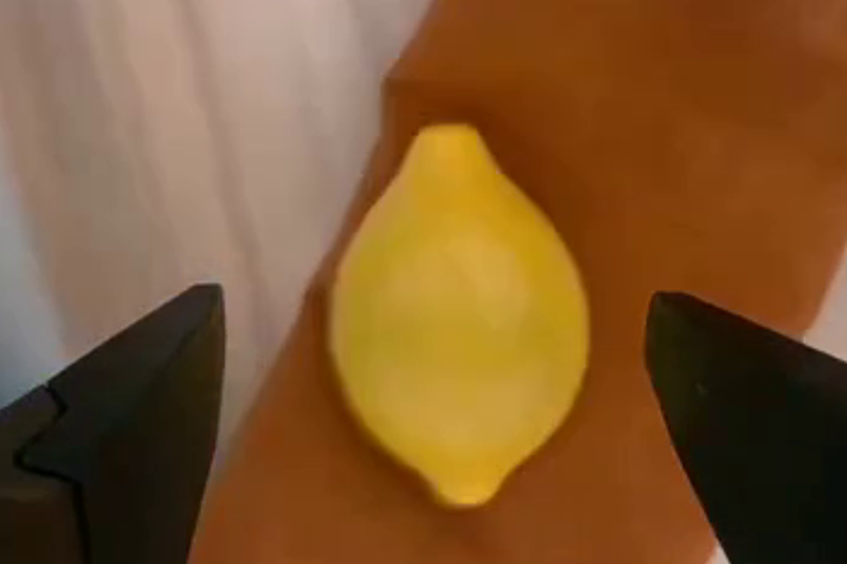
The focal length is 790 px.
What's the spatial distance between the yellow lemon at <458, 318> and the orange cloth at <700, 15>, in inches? About 2.3 inches apart.
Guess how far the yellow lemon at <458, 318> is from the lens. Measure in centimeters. 12.5 centimeters from the camera.
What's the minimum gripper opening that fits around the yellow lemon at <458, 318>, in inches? Probably around 1.9 inches.
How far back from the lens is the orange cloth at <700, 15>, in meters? That's 0.115 meters.
